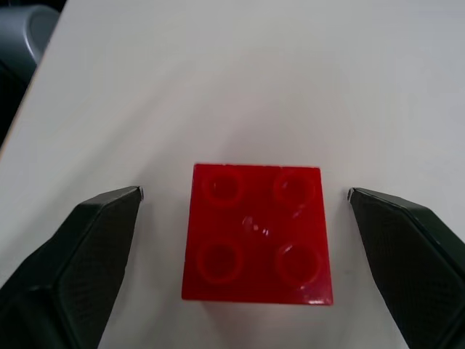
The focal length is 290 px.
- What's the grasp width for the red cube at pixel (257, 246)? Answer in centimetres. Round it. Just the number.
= 3
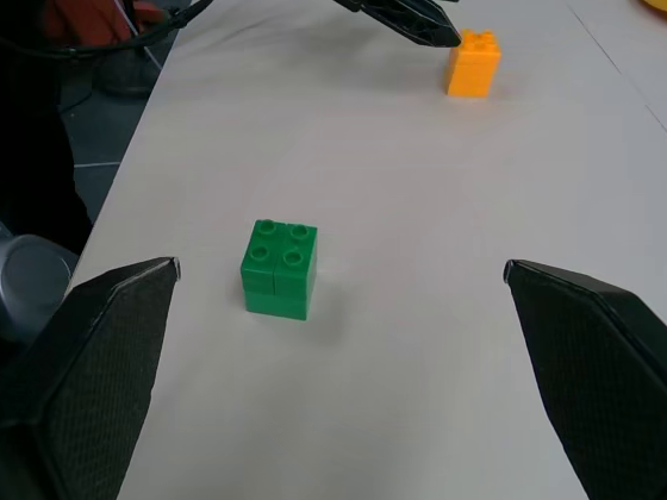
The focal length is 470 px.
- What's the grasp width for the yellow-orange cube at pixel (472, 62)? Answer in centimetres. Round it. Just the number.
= 3
